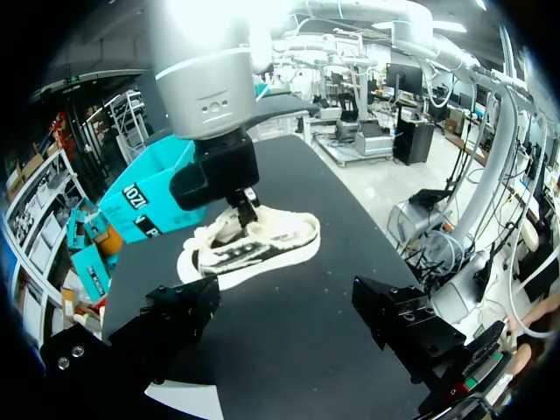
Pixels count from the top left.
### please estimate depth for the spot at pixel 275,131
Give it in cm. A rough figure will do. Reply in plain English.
The depth is 322 cm.

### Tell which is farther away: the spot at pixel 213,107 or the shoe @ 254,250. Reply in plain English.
The shoe @ 254,250 is farther.

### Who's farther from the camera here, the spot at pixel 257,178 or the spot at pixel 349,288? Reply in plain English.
The farther one is the spot at pixel 349,288.

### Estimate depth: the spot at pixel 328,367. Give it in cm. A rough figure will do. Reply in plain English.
Estimated at 18 cm.

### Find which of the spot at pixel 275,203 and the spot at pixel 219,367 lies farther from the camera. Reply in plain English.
The spot at pixel 275,203, by depth.

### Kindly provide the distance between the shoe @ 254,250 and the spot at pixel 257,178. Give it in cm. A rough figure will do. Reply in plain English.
Approximately 10 cm.

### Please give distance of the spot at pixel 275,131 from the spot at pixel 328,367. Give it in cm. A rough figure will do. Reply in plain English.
It's about 353 cm.

